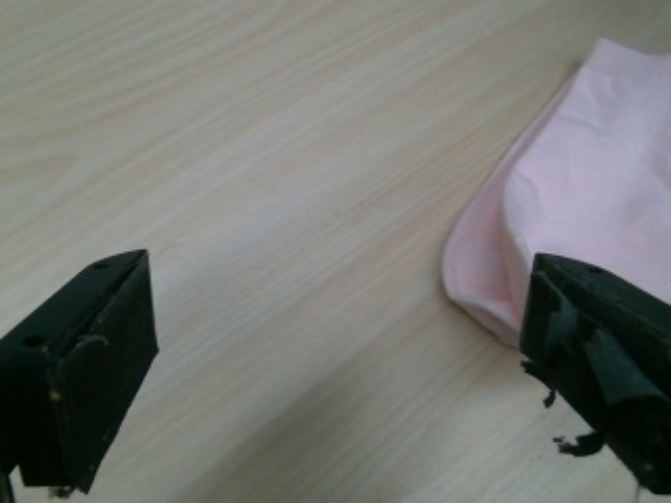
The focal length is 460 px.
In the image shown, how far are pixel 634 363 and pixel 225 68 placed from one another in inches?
7.74

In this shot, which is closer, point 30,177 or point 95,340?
point 95,340

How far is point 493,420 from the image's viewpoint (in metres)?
0.156

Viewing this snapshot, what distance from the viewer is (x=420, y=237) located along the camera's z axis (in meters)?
0.183

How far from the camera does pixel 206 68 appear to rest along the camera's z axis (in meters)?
0.208

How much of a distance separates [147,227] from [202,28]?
11.3 centimetres

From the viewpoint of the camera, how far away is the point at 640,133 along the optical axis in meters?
0.209

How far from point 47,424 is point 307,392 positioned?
0.099m

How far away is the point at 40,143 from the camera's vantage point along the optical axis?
179 mm

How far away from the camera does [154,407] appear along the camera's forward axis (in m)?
0.142

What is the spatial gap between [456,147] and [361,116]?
4.4 centimetres

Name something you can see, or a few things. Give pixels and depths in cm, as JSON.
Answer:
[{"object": "sock", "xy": [619, 179], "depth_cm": 19.8}]

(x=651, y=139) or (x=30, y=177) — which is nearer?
(x=30, y=177)

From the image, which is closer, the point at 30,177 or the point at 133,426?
the point at 133,426

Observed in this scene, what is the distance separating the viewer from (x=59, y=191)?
6.72 inches

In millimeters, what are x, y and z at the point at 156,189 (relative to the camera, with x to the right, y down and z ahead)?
(-72, -25, 177)

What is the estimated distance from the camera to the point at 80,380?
0.213ft

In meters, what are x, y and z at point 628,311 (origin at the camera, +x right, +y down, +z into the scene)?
(0.047, 0.010, 0.076)
